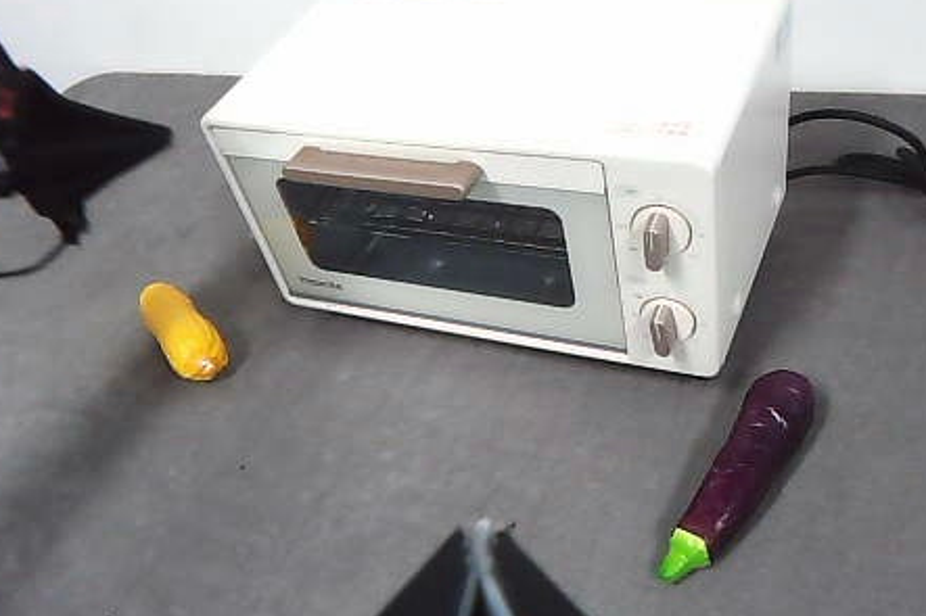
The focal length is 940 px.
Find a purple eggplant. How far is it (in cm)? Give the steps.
Pixel: (774, 418)
Opposite edges: (710, 465), (764, 494)
Apparent size = sqrt((764 - 710)^2 + (494 - 465)^2) = 61 px
Actual size ≈ 3.7 cm
Depth = focal length * actual size / apparent size = 940 * 3.7 / 61 = 57.0 cm
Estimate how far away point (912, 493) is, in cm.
58.5
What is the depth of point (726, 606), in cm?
55.6
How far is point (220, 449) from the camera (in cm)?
70.9
